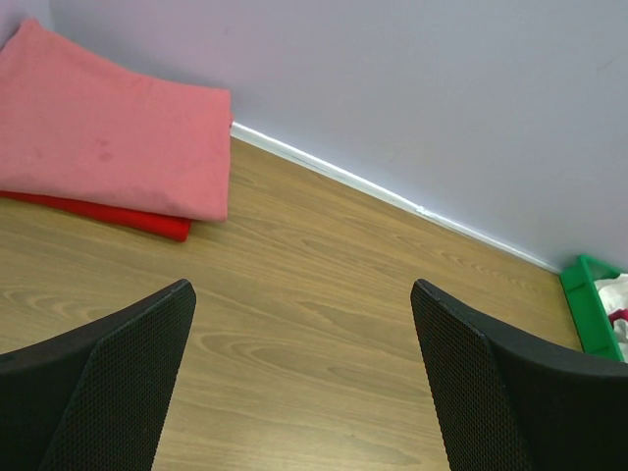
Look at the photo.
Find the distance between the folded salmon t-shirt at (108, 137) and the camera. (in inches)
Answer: Looks like 16.6 inches.
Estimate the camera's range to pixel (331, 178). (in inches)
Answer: The depth is 24.8 inches.
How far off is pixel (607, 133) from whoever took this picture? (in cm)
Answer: I'd estimate 54.1 centimetres.
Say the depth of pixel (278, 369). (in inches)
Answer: 16.9 inches from the camera.
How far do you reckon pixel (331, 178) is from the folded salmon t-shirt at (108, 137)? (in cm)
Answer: Best guess: 32.8 centimetres.
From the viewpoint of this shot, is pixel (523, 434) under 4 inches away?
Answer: Yes
